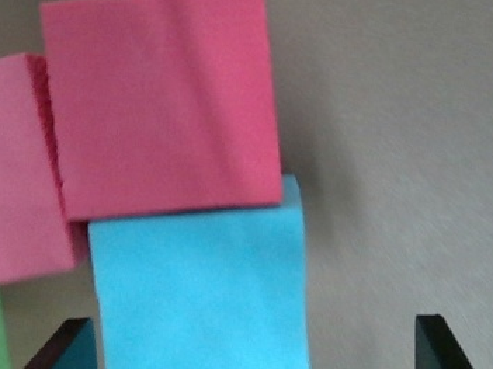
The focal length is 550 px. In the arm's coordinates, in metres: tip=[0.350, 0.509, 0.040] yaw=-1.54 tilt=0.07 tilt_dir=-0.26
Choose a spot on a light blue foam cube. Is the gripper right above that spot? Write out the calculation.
Light blue foam cube: at (204, 320)
Spot straight below the gripper: (256, 323)
Offset right in the picture ~ -0.014 m
Offset up in the picture ~ 0.007 m
Picture right, in the arm's axes = (cos(yaw), sin(yaw)) = (cos(-1.54), sin(-1.54)) = (0.031, -1.000)
Picture up, in the arm's axes = (-sin(yaw), cos(yaw)) = (1.000, 0.031)
Move = offset right * picture right + offset up * picture up = -0.014 * (0.031, -1.000) + 0.007 * (1.000, 0.031) = (0.007, 0.014) m
New position = tip + move = (0.350, 0.509) + (0.007, 0.014) = (0.357, 0.523) m
Length of the move = sqrt(0.007**2 + 0.014**2) = 0.016 m
Lined up (within 0.02 m)? 0.016 < 0.02, so yes
